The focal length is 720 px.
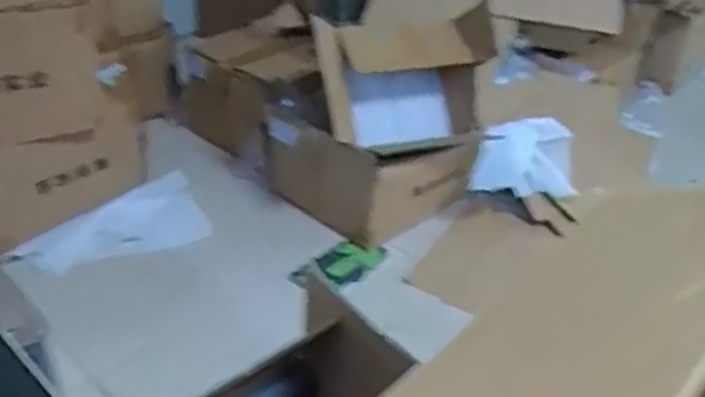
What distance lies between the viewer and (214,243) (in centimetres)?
190.0

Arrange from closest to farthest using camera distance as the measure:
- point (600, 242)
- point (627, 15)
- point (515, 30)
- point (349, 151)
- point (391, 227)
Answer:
point (600, 242), point (349, 151), point (391, 227), point (515, 30), point (627, 15)

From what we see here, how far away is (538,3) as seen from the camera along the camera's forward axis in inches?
85.25

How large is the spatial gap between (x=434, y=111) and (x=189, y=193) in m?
0.720

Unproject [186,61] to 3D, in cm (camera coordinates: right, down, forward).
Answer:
(-55.2, -45.5, 239.9)

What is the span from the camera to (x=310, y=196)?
76.57 inches

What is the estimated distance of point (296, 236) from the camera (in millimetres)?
1896

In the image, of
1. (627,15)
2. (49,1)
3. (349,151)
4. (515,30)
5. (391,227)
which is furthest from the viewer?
(627,15)

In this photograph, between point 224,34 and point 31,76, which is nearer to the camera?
point 31,76

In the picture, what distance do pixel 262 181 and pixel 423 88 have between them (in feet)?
1.714

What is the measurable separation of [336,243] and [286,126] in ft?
1.117

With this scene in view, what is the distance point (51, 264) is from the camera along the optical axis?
1.778 m

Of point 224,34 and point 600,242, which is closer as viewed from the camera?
point 600,242

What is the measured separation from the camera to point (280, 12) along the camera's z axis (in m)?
2.446

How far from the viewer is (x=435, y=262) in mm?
1910

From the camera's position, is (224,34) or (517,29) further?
(224,34)

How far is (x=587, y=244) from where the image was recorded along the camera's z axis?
614 millimetres

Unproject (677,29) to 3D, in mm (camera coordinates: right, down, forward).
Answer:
(1184, -615, 2638)

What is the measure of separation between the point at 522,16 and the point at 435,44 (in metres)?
0.497

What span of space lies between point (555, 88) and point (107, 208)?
1.336 m

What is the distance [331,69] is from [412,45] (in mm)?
222

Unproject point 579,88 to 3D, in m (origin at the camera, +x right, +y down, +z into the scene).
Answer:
(0.685, -0.330, 2.178)

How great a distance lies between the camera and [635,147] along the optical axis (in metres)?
2.229
